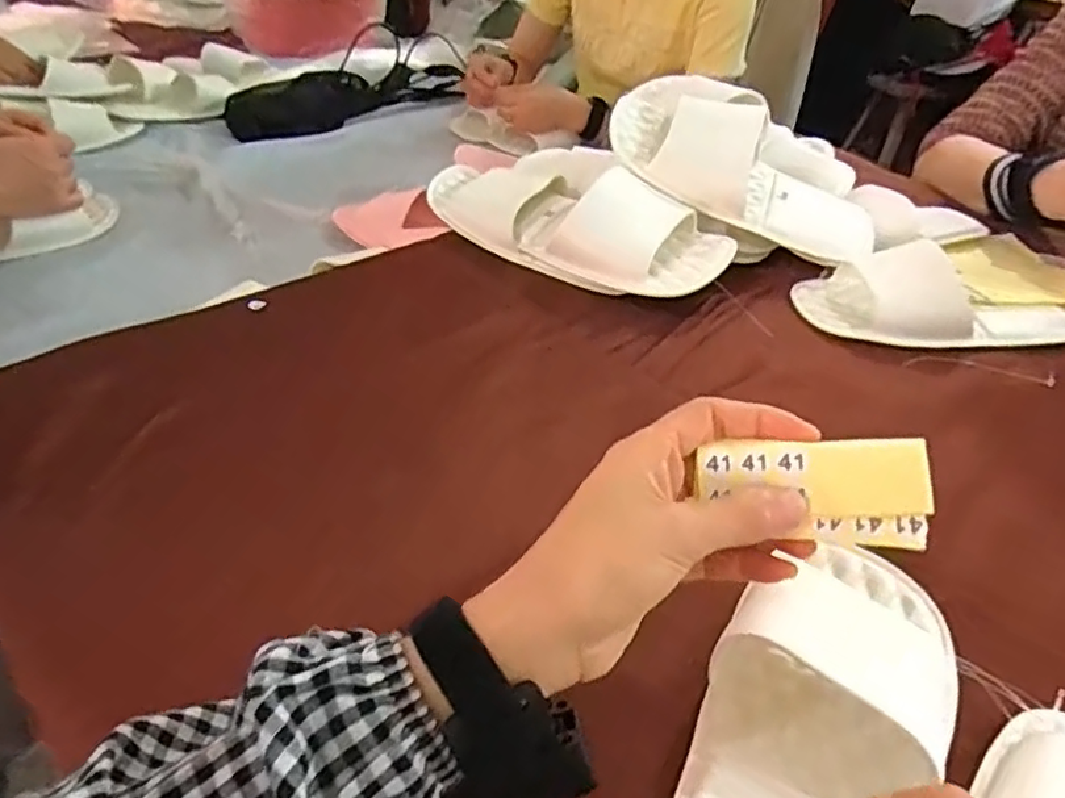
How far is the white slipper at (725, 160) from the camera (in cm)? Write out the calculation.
Opposite edges: (619, 98), (874, 245)
True size across the view ≈ 26.9 cm
Size in pixels = sqrt((874 - 619)^2 + (245 - 98)^2) = 294 px
Focal length ≈ 750 px
Distance = focal length * true size / size in pixels = 750 * 26.9 / 294 = 68.6 cm
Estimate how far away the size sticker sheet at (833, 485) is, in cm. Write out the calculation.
Opposite edges: (691, 494), (934, 494)
True size across the view ≈ 9.6 cm
Size in pixels = 934 - 691 = 243 px
Distance = focal length * true size / size in pixels = 750 * 9.6 / 243 = 29.6 cm
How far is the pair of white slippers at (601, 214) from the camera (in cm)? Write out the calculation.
Opposite edges: (447, 167), (728, 267)
True size across the view ≈ 27.1 cm
Size in pixels = sqrt((728 - 447)^2 + (267 - 167)^2) = 298 px
Distance = focal length * true size / size in pixels = 750 * 27.1 / 298 = 68.2 cm
